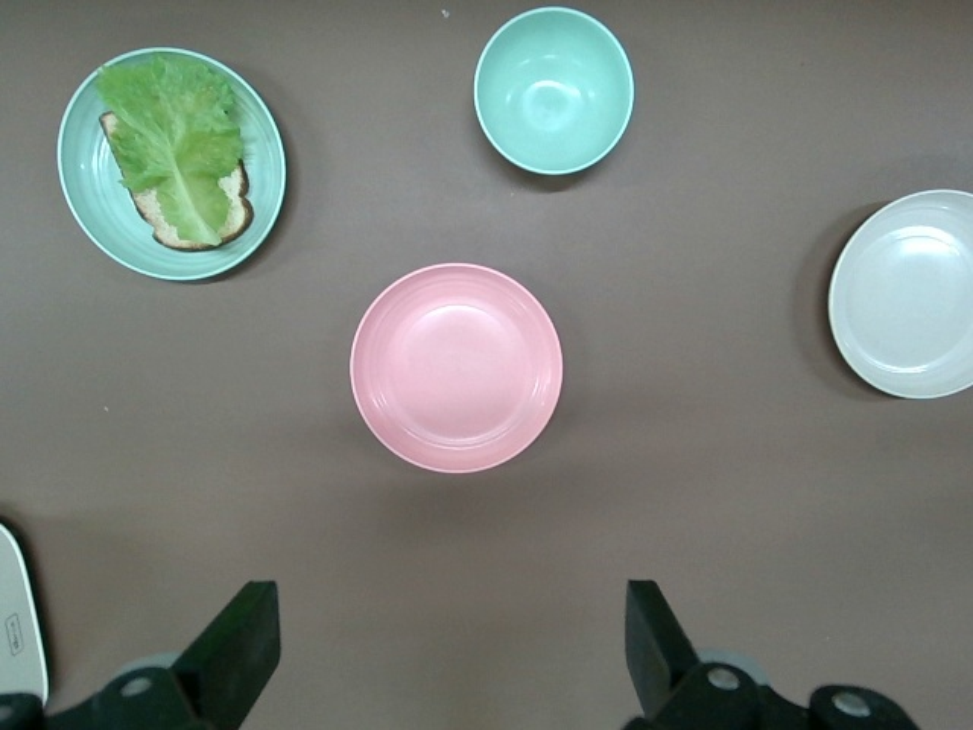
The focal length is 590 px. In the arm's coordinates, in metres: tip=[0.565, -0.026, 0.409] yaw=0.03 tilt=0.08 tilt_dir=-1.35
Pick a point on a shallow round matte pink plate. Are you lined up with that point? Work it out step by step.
Shallow round matte pink plate: pixel (458, 349)
Where the gripper would land: (474, 366)
Error right in the picture ~ -0.016 m
Error up in the picture ~ 0.016 m
Picture right, in the arm's axes = (cos(yaw), sin(yaw)) = (cos(0.03), sin(0.03)) = (1.000, 0.030)
Picture up, in the arm's axes = (-sin(yaw), cos(yaw)) = (-0.030, 1.000)
Move = error right * picture right + error up * picture up = -0.016 * (1.000, 0.030) + 0.016 * (-0.030, 1.000) = (-0.016, 0.016) m
New position = tip + move = (0.565, -0.026) + (-0.016, 0.016) = (0.549, -0.010) m
Distance to move = sqrt((-0.016)**2 + 0.016**2) = 0.023 m
Lined up (within 0.02 m)? 0.023 >= 0.02, so no
